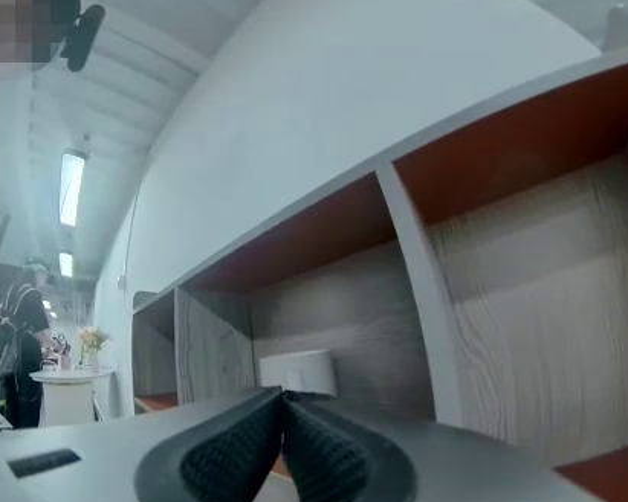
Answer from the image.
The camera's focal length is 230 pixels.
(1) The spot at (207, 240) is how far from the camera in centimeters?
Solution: 57.1 centimeters
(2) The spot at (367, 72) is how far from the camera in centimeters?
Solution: 36.2 centimeters
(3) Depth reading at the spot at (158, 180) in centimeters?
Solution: 115.2 centimeters
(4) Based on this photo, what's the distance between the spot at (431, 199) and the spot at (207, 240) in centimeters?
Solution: 54.0 centimeters
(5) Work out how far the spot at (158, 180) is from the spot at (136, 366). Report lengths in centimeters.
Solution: 113.1 centimeters
